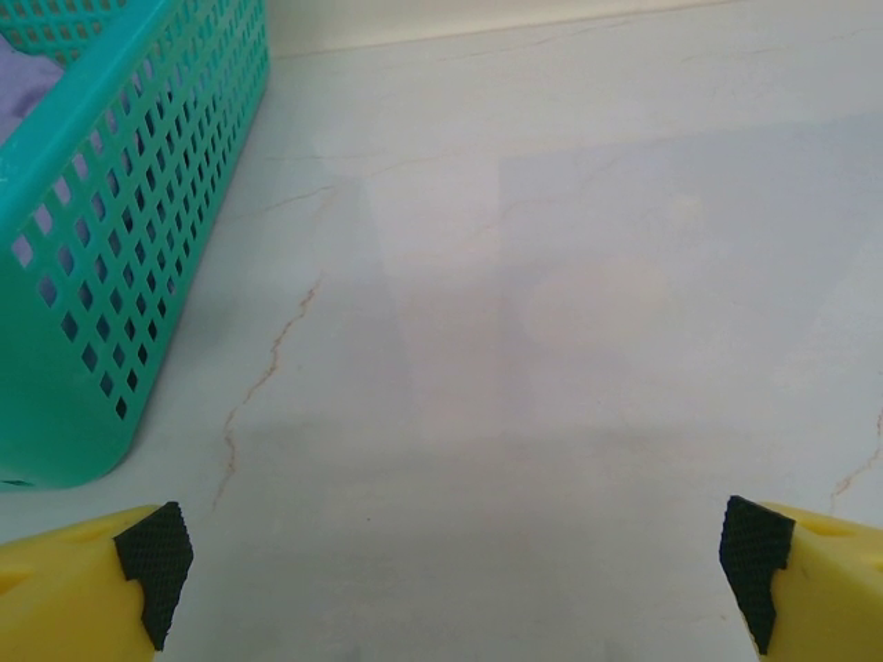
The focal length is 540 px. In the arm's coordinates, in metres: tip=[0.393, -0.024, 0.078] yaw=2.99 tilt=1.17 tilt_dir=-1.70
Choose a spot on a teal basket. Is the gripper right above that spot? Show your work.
Teal basket: pixel (111, 235)
Where the gripper would land: (467, 622)
Offset right in the image ≈ -0.098 m
Offset up in the image ≈ 0.088 m
Image right, in the arm's axes = (cos(yaw), sin(yaw)) = (cos(2.99), sin(2.99)) = (-0.989, 0.151)
Image up, in the arm's axes = (-sin(yaw), cos(yaw)) = (-0.151, -0.989)
Move = offset right × image right + offset up × image up = -0.098 × (-0.989, 0.151) + 0.088 × (-0.151, -0.989) = (0.084, -0.102) m
Target = tip + move = (0.393, -0.024) + (0.084, -0.102) = (0.477, -0.126) m
Distance to move = √(0.084² + (-0.102)²) = 0.132 m
Lined up (within 0.02 m)? 0.132 ≥ 0.02, so no
